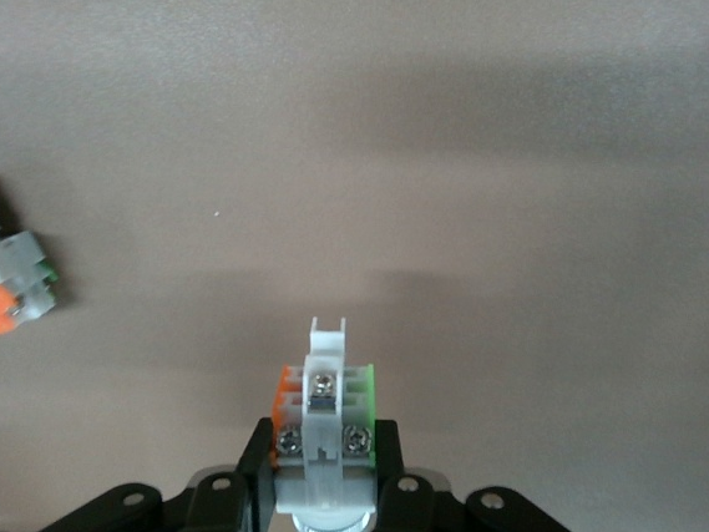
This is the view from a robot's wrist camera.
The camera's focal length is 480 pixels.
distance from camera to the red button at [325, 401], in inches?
5.2
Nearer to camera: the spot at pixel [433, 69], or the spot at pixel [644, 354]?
spot at pixel [433, 69]
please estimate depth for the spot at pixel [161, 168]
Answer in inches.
7.8
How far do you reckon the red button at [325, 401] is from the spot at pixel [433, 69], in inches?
5.0
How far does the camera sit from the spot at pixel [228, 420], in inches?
9.6
